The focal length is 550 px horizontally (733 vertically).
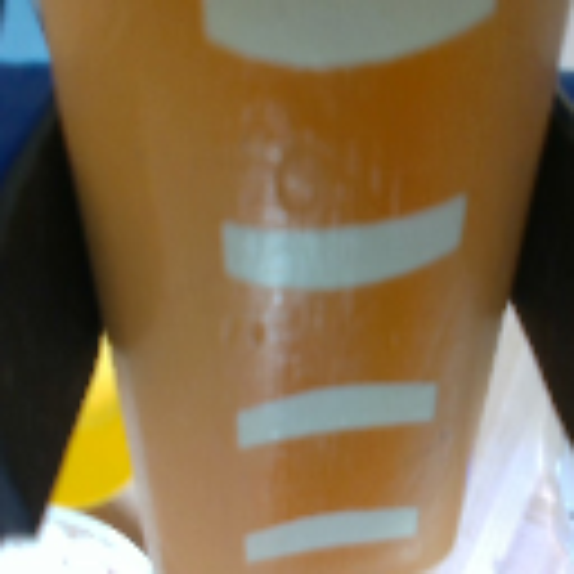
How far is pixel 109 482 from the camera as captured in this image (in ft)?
1.280

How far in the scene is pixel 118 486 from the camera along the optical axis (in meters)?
0.389

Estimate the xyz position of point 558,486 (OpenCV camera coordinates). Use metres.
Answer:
(0.226, 0.126, 0.468)

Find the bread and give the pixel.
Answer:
(302, 280)

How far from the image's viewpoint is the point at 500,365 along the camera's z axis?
429mm

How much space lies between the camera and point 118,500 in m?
0.409

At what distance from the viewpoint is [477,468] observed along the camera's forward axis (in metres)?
0.456

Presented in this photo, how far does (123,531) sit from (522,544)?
33.8 cm

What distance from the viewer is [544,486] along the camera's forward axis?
472mm

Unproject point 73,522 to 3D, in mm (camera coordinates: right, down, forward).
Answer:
(-155, 129, 405)

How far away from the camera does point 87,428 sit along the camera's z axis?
0.379 metres

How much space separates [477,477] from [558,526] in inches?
3.49

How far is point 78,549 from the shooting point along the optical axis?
0.414m
